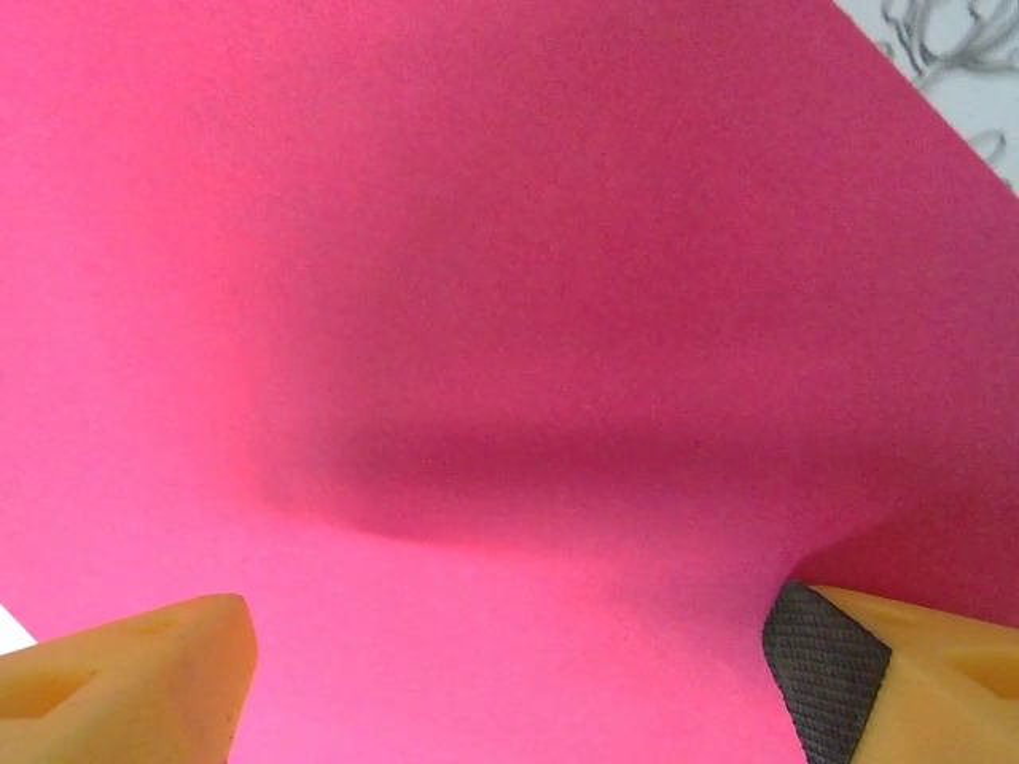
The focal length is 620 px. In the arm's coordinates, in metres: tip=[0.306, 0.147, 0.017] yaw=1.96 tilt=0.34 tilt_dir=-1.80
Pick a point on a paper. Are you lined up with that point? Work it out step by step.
Paper: at (510, 287)
Where the gripper would land: (534, 591)
Gap right in the image ≈ -0.003 m
Gap up in the image ≈ 0.049 m
Image right, in the arm's axes = (cos(yaw), sin(yaw)) = (cos(1.96), sin(1.96)) = (-0.379, 0.925)
Image up, in the arm's axes = (-sin(yaw), cos(yaw)) = (-0.925, -0.379)
Move = gap right × image right + gap up × image up = -0.003 × (-0.379, 0.925) + 0.049 × (-0.925, -0.379) = (-0.044, -0.021) m
Goal = tip + move = (0.306, 0.147) + (-0.044, -0.021) = (0.262, 0.126) m
Distance to move = √((-0.044)² + (-0.021)²) = 0.049 m
Lined up (within 0.02 m)? 0.049 ≥ 0.02, so no
